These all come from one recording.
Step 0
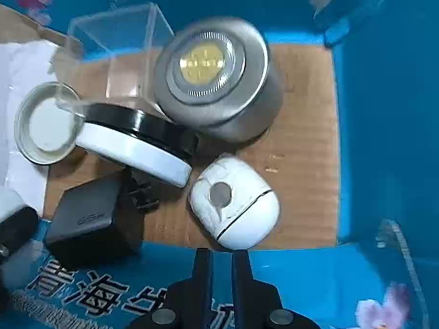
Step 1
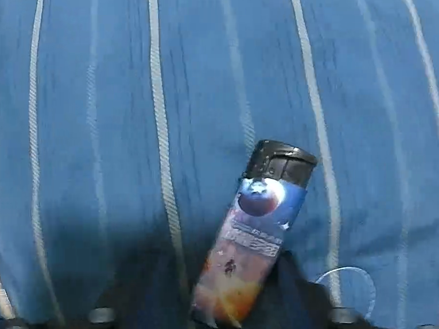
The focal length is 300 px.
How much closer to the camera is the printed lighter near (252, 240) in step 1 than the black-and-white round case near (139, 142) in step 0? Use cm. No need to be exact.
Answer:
3 cm
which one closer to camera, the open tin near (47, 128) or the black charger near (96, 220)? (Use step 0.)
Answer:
The black charger
